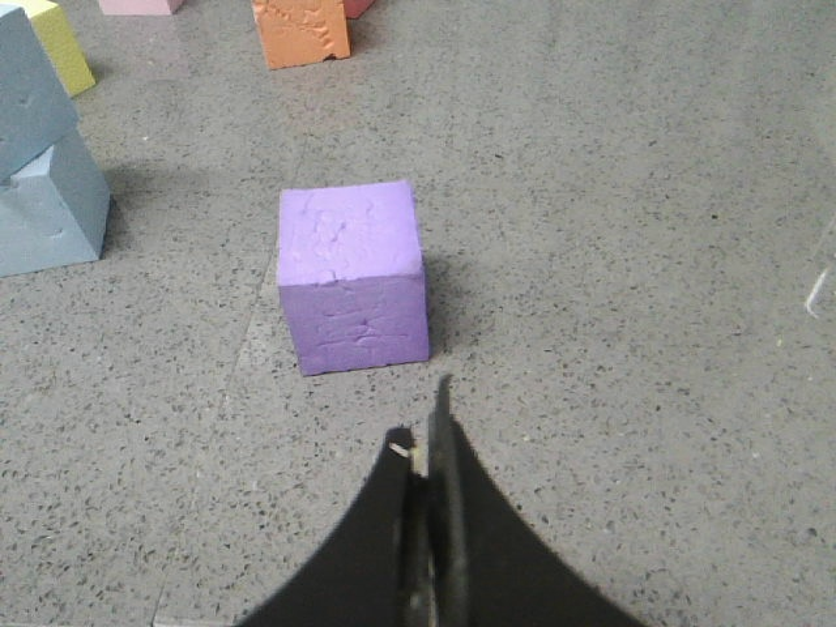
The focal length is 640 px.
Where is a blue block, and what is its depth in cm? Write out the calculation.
Location: (56, 201)
Opposite edges: (54, 144), (54, 265)
Apparent span = 265 - 144 = 121 px
Real span ≈ 6.5 cm
Distance = focal length × real span / apparent span = 640 × 6.5 / 121 = 34.4 cm
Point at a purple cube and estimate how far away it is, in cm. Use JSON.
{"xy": [353, 297], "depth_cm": 25.8}
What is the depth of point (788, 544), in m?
0.231
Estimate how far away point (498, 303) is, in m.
0.315
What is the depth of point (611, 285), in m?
0.320
